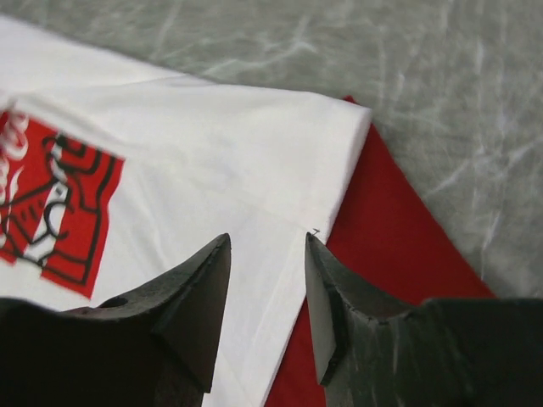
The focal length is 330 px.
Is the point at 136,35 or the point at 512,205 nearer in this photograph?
the point at 512,205

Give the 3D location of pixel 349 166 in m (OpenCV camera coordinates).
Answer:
(0.050, -0.025, 0.236)

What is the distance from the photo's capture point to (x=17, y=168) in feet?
1.165

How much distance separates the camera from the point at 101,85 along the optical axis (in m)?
0.323

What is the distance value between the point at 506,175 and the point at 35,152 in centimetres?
44.5

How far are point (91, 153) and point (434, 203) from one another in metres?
0.326

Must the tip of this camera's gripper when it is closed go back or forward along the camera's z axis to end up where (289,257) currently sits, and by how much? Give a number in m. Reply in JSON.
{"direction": "forward", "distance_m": 0.121}

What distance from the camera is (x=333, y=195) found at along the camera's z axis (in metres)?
0.238

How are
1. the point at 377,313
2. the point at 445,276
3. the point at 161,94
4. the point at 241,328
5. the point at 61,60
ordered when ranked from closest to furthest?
the point at 377,313
the point at 445,276
the point at 241,328
the point at 161,94
the point at 61,60

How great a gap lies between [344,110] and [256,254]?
0.134m

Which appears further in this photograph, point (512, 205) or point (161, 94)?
point (161, 94)

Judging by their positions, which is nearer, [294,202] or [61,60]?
[294,202]

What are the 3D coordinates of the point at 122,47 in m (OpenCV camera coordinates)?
(-0.152, -0.151, 0.322)

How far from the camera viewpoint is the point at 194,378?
0.094 meters

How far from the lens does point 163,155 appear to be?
12.40 inches

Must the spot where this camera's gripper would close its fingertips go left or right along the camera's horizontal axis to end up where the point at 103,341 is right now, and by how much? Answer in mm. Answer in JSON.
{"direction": "left", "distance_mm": 20}

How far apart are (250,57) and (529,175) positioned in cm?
24.6

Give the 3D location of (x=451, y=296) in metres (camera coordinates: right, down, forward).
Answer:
(0.133, 0.072, 0.254)

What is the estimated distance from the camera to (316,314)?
11.2cm

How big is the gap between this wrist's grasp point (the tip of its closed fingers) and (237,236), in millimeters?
140

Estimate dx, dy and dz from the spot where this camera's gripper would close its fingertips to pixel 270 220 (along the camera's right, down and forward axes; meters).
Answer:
(-0.001, -0.004, 0.126)

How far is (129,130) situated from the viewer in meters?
0.321

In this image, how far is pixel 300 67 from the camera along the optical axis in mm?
286

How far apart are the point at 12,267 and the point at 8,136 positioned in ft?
0.473

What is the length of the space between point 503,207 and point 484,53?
12.0 centimetres

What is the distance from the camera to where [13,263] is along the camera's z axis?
0.364m

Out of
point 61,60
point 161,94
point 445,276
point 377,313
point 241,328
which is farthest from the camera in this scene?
point 61,60
